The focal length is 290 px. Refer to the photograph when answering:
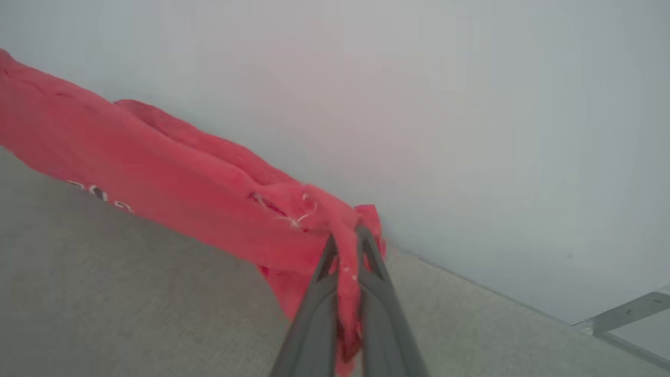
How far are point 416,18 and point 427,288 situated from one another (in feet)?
0.80

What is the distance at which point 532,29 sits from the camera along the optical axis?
0.689 feet

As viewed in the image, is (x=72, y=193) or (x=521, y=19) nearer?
(x=521, y=19)

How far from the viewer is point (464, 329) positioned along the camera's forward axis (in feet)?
0.79

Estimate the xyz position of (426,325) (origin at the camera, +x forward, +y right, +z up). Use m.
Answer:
(0.241, 0.079, -0.118)

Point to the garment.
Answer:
[148,163]

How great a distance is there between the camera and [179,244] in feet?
0.89

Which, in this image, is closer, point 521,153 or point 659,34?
point 659,34

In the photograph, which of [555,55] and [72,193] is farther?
[72,193]

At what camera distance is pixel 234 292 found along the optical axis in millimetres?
243

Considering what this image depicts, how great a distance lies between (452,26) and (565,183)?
0.20 metres

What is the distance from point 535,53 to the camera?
0.721ft

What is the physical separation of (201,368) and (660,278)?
0.47 m

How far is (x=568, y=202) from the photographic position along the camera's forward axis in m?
0.29

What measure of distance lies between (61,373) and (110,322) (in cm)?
4.1

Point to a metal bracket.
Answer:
(627, 314)

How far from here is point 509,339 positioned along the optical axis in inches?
9.43

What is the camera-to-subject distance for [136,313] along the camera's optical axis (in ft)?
0.74

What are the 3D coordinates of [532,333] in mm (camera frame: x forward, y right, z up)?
(245, 178, -131)
